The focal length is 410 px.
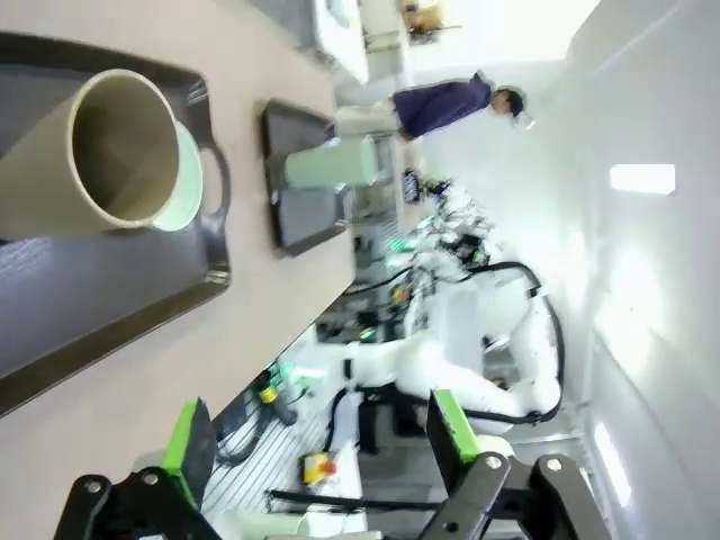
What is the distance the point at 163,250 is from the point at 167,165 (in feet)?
0.75

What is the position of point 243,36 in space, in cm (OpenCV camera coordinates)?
(-18.5, -41.5, 59.9)

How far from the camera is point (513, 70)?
3914mm

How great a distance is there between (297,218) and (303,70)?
1.202ft

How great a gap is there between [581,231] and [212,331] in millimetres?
4546

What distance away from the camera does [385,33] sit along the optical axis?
149.09 inches

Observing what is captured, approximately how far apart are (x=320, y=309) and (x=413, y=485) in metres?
3.29

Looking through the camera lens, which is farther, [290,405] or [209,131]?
[290,405]

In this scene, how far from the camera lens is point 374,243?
2606 millimetres

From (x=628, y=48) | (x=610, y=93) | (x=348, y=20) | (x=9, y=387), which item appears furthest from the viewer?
(x=610, y=93)

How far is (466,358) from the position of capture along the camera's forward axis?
8.337 ft

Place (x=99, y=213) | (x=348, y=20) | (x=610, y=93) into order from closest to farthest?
1. (x=99, y=213)
2. (x=348, y=20)
3. (x=610, y=93)

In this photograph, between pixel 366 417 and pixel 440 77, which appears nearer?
pixel 366 417

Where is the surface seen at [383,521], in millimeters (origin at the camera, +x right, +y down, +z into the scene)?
(257, 1980, 2928)

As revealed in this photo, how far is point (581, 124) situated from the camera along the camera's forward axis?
3.65 meters

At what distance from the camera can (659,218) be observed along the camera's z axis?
7.460ft

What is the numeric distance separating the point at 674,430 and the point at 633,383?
2.583 ft

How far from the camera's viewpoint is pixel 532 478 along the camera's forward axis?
3.85 inches

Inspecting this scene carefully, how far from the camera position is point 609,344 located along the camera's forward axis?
3.33 metres

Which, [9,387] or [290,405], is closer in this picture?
[9,387]

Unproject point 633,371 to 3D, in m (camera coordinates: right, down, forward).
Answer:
(2.311, 0.761, 2.727)

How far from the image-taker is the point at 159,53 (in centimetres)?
40.9

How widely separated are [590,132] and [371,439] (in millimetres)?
3503
